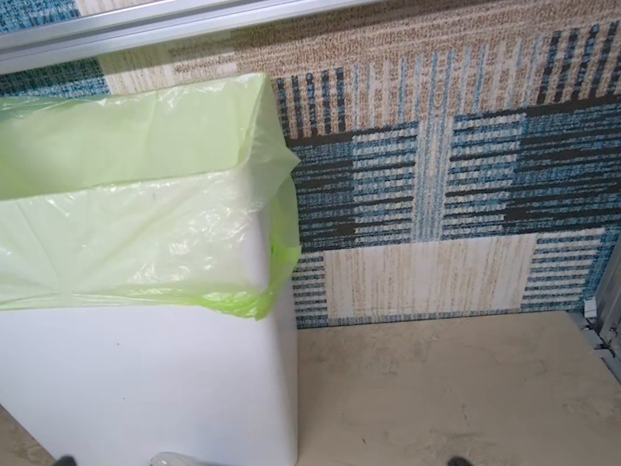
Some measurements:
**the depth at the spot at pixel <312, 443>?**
404 mm.

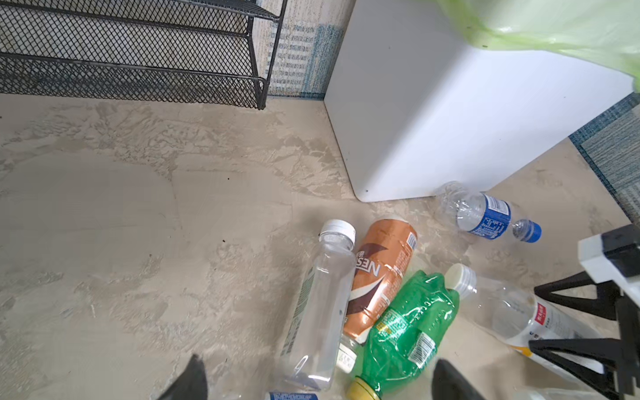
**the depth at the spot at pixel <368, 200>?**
412 mm.

